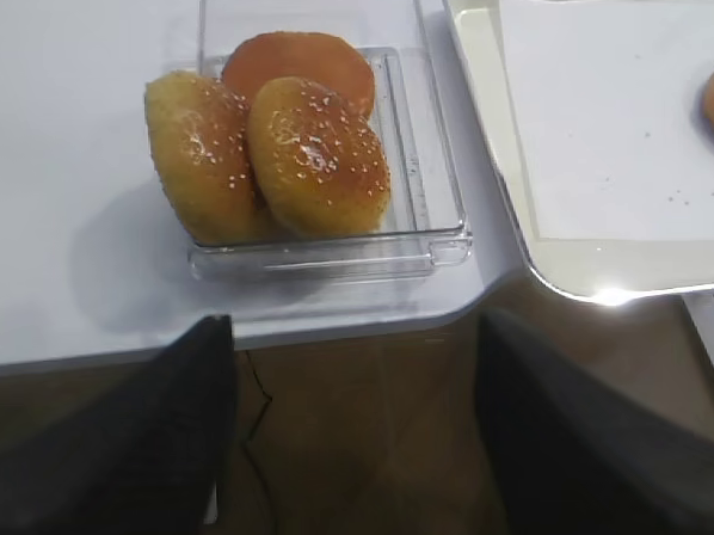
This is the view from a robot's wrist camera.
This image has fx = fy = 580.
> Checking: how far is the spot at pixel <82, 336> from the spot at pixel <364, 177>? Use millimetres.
167 millimetres
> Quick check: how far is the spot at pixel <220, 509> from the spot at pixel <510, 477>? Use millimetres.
1035 millimetres
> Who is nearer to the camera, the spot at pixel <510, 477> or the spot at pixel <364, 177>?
the spot at pixel <510, 477>
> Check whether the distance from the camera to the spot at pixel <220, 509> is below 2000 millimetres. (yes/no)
yes
